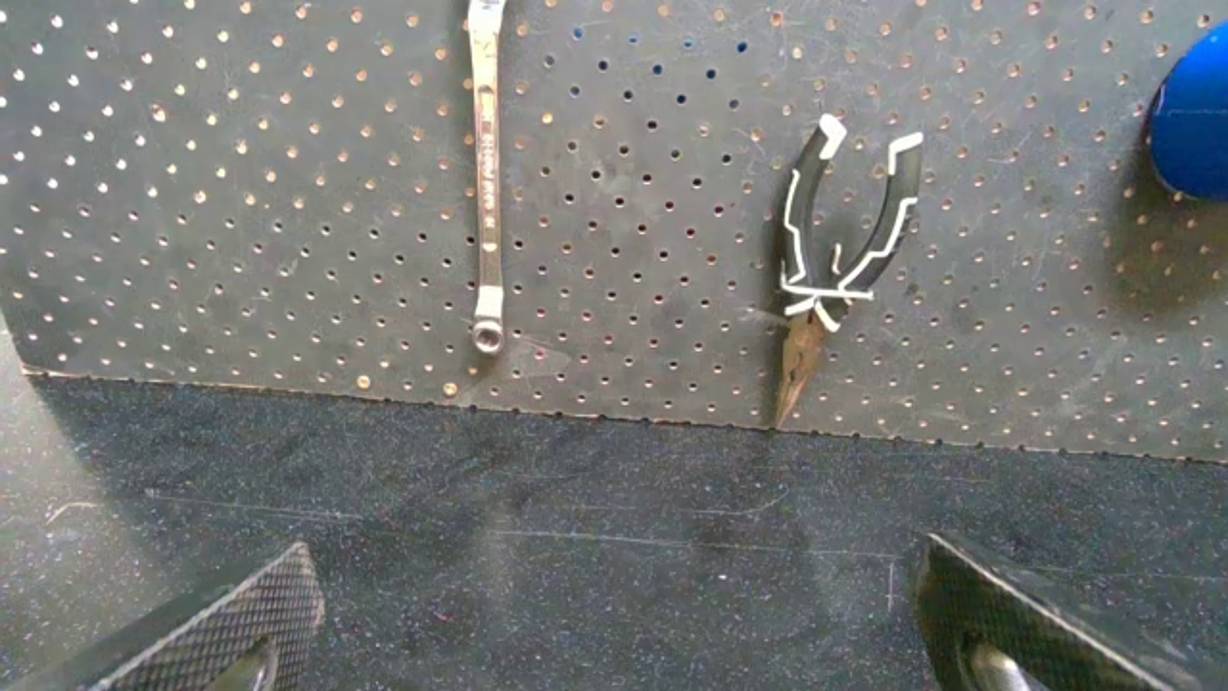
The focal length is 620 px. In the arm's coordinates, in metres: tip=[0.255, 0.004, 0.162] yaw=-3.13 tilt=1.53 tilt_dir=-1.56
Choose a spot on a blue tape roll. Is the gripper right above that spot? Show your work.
Blue tape roll: pixel (1194, 116)
Going straight down, the gripper lands: below the image
Offset right in the image ≈ 0.255 m
Offset up in the image ≈ 0.254 m
Image right, in the arm's axes = (cos(yaw), sin(yaw)) = (cos(-3.13), sin(-3.13)) = (-1.000, -0.012)
Image up, in the arm's axes = (-sin(yaw), cos(yaw)) = (0.012, -1.000)
Move = offset right × image right + offset up × image up = 0.255 × (-1.000, -0.012) + 0.254 × (0.012, -1.000) = (-0.252, -0.257) m
Target = tip + move = (0.255, 0.004) + (-0.252, -0.257) = (0.003, -0.253) m
Length of the move = √((-0.252)² + (-0.257)²) = 0.360 m
Lined up (within 0.02 m)? 0.360 ≥ 0.02, so no
